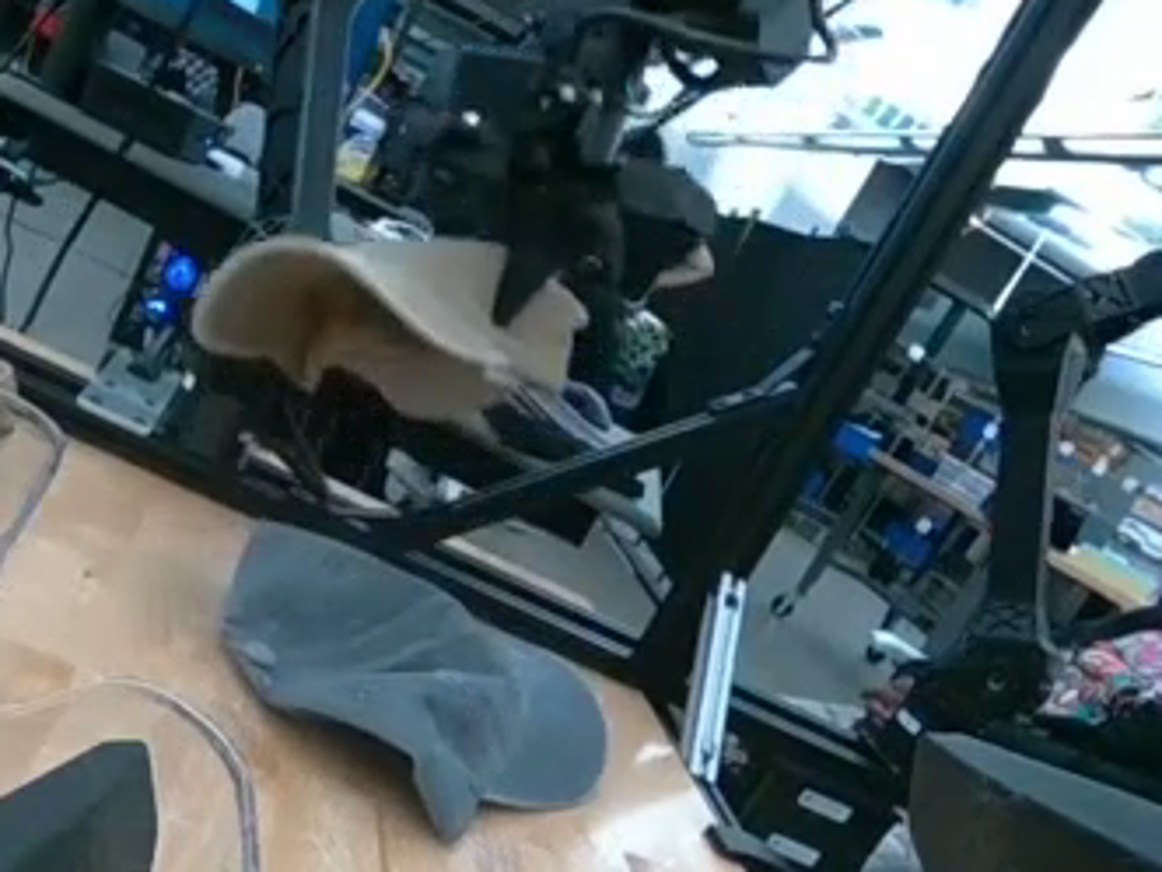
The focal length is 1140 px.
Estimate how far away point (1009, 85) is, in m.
0.700
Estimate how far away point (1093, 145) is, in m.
4.283
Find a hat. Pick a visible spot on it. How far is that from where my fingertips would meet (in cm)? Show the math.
Where the fingertips would meet: pixel (520, 774), depth ≈ 11.0 cm
Hat: pixel (362, 653), depth ≈ 56.7 cm
Forward = object depth - fingertip depth = 56.7 - 11.0 = 45.7 cm
Right of the fingertips ≈ -3.7 cm
Down from the fingertips ≈ 1.9 cm
Straight-line distance = √(forward² + right² + down²) = √(45.7² + (-3.7)² + 1.9²) = 45.9 cm
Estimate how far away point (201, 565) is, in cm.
63.9
